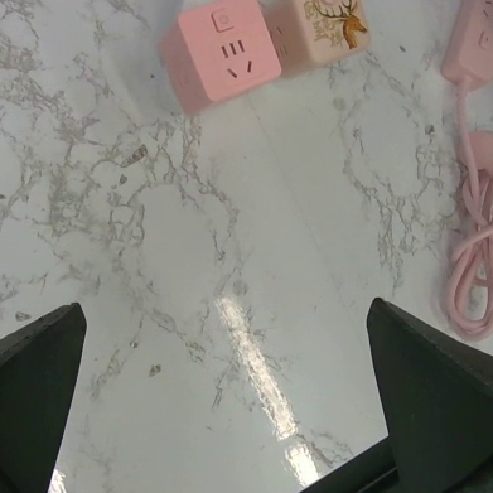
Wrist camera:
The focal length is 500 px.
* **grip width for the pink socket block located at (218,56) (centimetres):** 8
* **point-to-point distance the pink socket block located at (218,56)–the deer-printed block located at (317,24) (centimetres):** 8
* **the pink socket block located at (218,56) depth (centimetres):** 32
